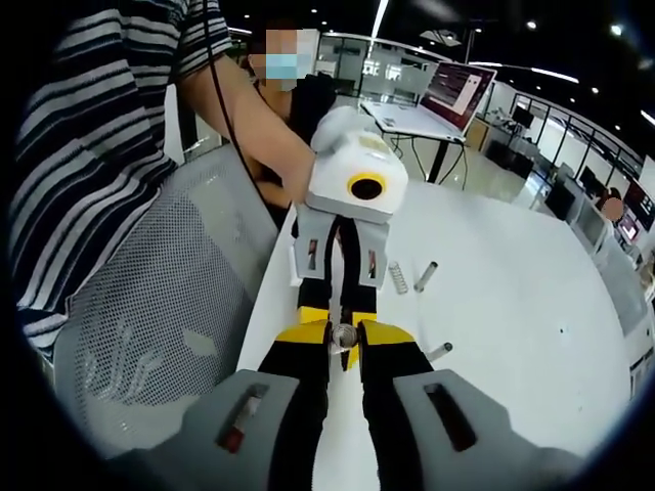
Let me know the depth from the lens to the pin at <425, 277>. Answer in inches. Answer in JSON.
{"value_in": 11.4}
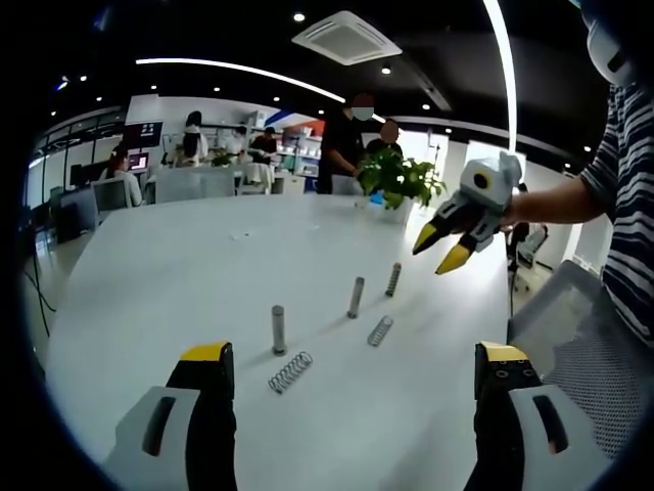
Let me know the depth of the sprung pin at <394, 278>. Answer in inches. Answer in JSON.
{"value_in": 13.2}
